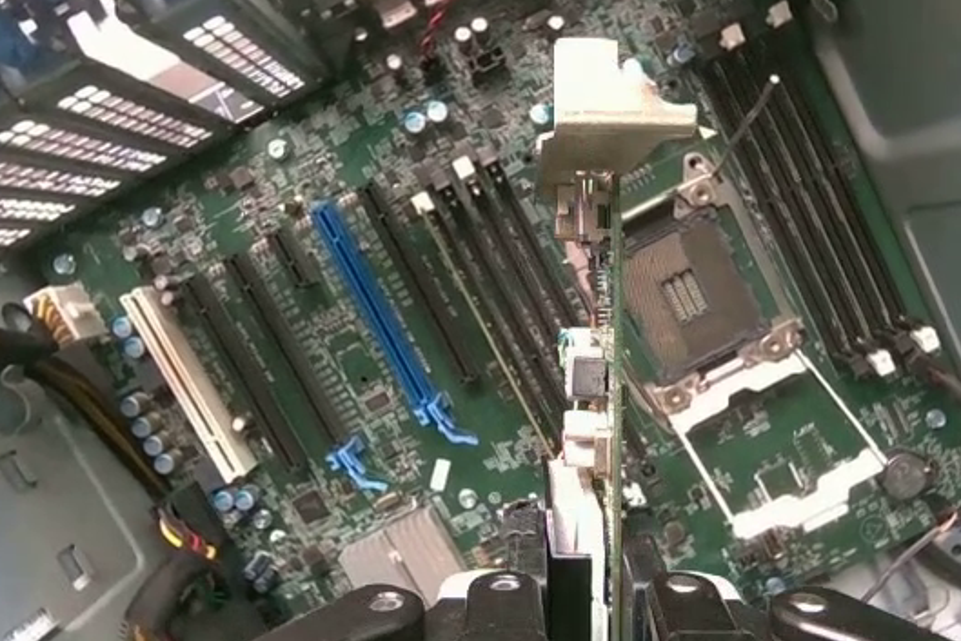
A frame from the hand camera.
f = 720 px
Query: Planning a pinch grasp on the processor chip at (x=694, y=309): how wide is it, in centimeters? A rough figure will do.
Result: approximately 5 cm
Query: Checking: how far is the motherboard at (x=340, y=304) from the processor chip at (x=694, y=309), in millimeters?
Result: approximately 147 mm
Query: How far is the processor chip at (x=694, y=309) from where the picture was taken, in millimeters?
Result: approximately 300 mm
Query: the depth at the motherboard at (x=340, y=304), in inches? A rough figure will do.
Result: approximately 12 in
